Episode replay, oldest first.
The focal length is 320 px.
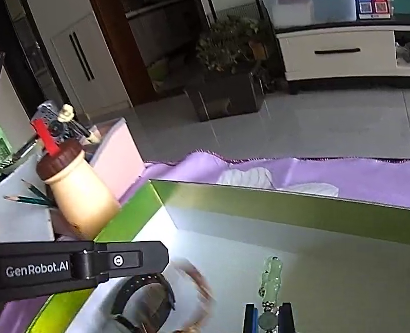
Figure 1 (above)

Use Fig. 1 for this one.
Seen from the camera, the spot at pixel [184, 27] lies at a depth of 3.4 metres.
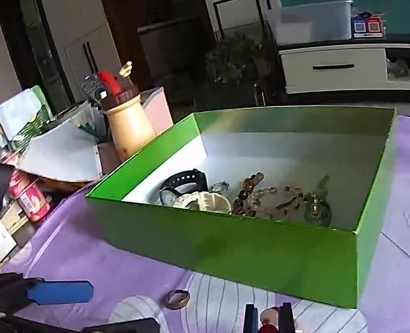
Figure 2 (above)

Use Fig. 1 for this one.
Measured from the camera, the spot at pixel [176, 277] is 0.3 metres away.
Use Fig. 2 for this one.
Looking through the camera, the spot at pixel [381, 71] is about 1.5 metres away.
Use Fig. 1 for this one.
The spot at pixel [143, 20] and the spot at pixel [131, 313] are 3.1 metres apart.
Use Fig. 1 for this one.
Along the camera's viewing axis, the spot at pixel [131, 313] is 0.3 metres out.
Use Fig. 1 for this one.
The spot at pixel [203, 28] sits 2.1 metres from the camera.
